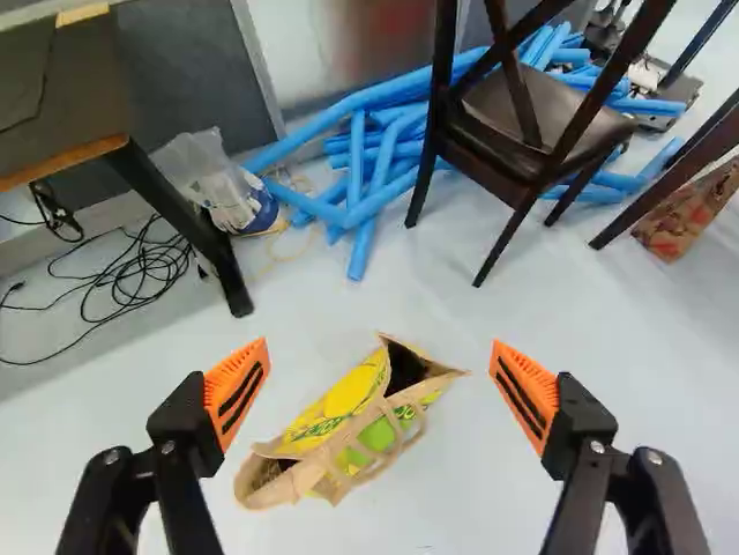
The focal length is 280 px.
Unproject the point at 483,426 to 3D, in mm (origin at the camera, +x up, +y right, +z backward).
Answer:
(-404, 302, -805)

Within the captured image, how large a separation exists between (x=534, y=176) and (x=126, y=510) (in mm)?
766

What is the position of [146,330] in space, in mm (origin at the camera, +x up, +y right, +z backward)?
(-141, -797, -924)

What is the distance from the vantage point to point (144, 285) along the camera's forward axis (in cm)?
100.1

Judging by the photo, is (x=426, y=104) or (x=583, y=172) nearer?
(x=583, y=172)

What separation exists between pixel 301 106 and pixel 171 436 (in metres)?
1.326

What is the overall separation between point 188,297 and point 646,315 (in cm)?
163.7

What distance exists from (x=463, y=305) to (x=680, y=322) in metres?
0.780

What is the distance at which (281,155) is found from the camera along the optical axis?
43.94 inches

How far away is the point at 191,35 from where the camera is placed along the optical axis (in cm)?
78.2

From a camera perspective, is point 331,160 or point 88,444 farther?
point 331,160

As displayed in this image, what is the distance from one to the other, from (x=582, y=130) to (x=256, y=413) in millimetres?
1036

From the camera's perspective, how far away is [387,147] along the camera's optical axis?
41.86 inches

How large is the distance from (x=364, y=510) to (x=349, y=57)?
1.512 metres

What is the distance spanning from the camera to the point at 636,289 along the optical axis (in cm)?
100.8

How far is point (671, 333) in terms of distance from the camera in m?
0.932

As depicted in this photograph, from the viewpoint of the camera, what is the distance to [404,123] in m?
1.104

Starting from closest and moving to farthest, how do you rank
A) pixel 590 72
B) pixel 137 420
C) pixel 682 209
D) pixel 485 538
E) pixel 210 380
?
pixel 210 380 → pixel 485 538 → pixel 137 420 → pixel 682 209 → pixel 590 72

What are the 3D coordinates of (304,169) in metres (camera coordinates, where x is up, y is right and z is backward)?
(0.544, -0.348, -1.252)

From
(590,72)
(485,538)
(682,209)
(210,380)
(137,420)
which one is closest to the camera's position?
(210,380)

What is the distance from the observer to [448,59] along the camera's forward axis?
63.2cm

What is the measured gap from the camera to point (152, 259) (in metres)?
1.050

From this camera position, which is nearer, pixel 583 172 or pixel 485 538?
pixel 485 538
